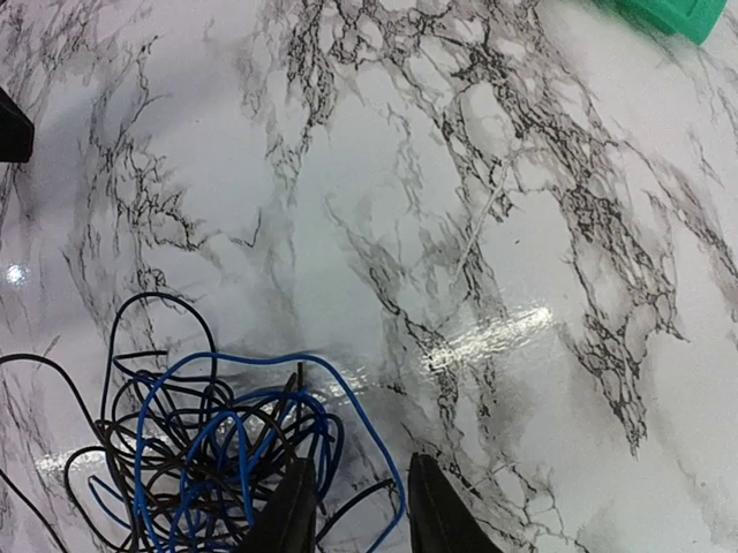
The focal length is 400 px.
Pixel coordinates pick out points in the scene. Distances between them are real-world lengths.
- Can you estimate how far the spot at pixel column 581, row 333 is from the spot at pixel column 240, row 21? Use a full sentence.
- The distance separating the spot at pixel column 240, row 21 and the spot at pixel column 581, row 333 is roughly 23.5 cm.
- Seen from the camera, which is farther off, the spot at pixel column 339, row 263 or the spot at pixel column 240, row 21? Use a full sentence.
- Of the spot at pixel column 339, row 263 and the spot at pixel column 240, row 21, the more remote from the camera is the spot at pixel column 240, row 21.
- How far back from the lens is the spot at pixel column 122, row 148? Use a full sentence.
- From the viewpoint of this photo, the spot at pixel column 122, row 148 is 18.0 cm away.
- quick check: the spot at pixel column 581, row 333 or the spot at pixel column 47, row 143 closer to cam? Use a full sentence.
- Between the spot at pixel column 581, row 333 and the spot at pixel column 47, row 143, the one closer to the camera is the spot at pixel column 581, row 333.
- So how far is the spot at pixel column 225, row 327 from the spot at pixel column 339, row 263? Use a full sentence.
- distance from the spot at pixel column 225, row 327 to the spot at pixel column 339, row 263 is roughly 5.5 cm
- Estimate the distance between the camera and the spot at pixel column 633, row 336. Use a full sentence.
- The distance from the camera to the spot at pixel column 633, row 336 is 14.3 cm.
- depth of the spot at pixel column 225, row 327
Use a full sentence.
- The distance from the camera to the spot at pixel column 225, row 327 is 15.9 cm.
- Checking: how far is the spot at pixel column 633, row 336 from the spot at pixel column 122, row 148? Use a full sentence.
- The spot at pixel column 122, row 148 lies at a distance from the spot at pixel column 633, row 336 of about 26.6 cm.
